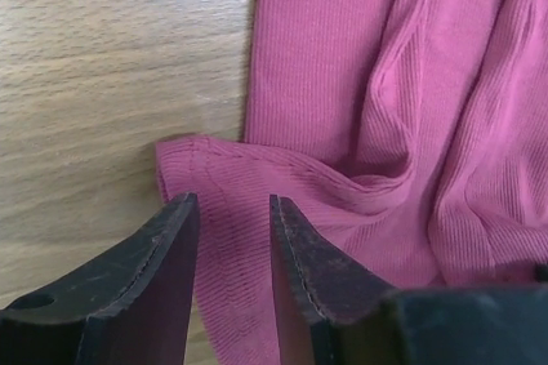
Operator: What's the along-axis gap between the gripper tips and the ribbed cloth at 417,27? Report lengths in metres. Number only.
Robot: 0.073
Operator: How far does the ribbed cloth at 417,27 sit to either side of the jaws? Report lengths in metres.
Robot: 0.068 right
